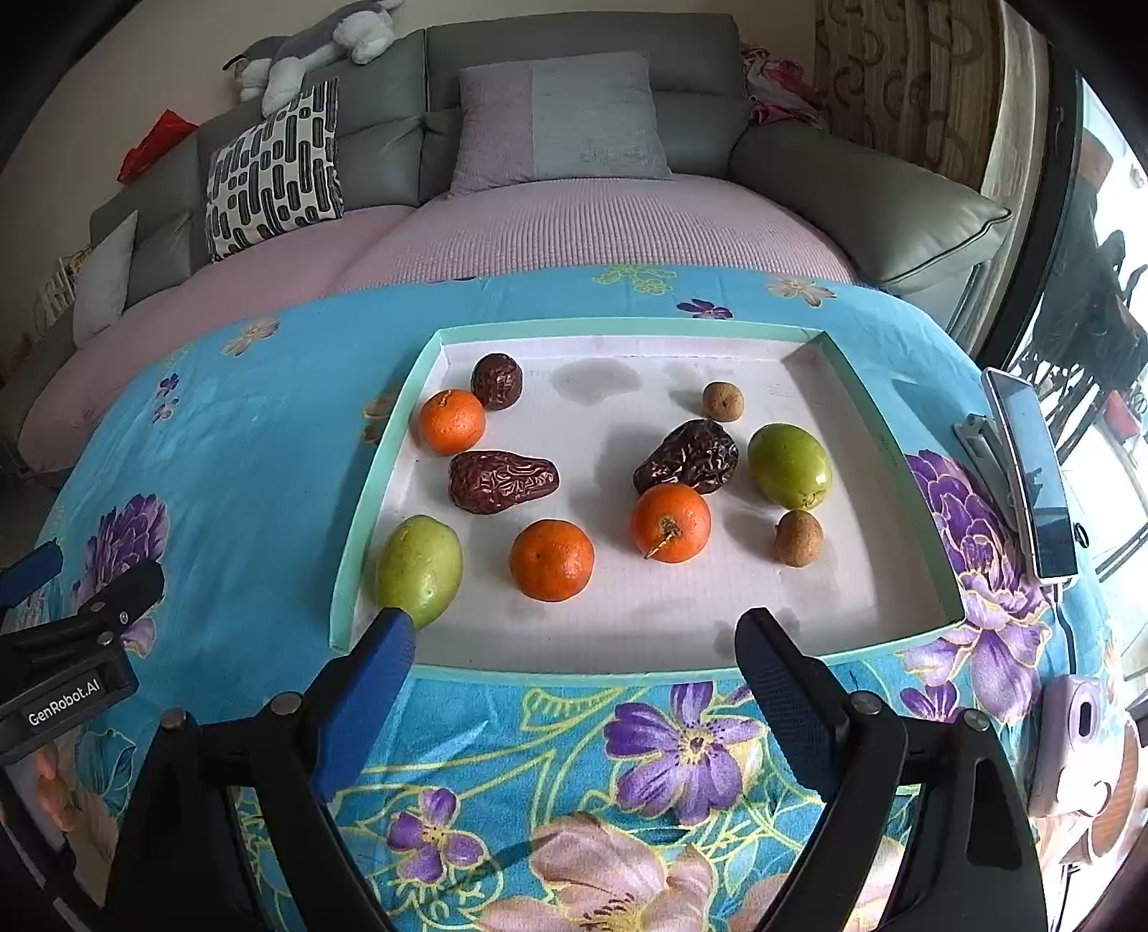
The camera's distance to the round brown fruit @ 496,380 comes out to 24.7 cm.
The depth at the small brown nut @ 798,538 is 18.0 cm.
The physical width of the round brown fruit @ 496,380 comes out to 3.0 cm.
